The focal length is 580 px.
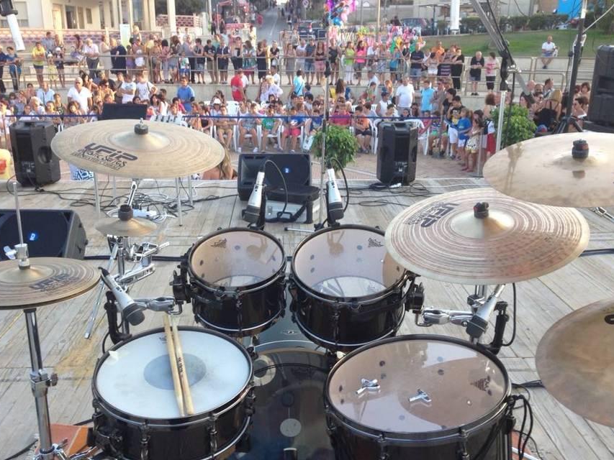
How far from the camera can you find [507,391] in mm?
2267

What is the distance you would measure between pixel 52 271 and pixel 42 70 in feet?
56.3

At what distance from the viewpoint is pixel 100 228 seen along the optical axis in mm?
3419

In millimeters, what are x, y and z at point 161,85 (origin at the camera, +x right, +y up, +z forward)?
(-4255, 4221, 16982)

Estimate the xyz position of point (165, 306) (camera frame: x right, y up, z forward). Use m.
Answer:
(-0.68, -0.37, 2.80)

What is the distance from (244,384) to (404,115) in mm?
11454

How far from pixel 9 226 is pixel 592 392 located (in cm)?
484

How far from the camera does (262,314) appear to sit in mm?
3173

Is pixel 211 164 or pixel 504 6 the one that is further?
pixel 504 6

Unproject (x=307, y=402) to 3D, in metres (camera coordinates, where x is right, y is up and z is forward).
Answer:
(0.00, -0.82, 2.77)

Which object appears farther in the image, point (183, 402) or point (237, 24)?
point (237, 24)

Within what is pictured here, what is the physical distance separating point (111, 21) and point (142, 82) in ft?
106

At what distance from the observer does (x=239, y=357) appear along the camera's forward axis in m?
2.65

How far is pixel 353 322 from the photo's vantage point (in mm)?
2954

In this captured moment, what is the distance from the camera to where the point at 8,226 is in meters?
5.09

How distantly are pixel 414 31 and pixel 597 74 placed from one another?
49.4 ft

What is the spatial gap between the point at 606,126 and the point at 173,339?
22.5 ft

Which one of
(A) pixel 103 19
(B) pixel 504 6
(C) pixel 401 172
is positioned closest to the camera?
(C) pixel 401 172

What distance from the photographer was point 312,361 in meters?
2.95

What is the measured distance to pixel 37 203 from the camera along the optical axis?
7.18m

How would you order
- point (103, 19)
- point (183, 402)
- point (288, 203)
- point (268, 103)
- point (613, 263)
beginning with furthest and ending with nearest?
point (103, 19) → point (268, 103) → point (288, 203) → point (613, 263) → point (183, 402)

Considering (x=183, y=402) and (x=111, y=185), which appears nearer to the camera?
(x=183, y=402)

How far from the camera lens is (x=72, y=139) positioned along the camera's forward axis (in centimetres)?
355
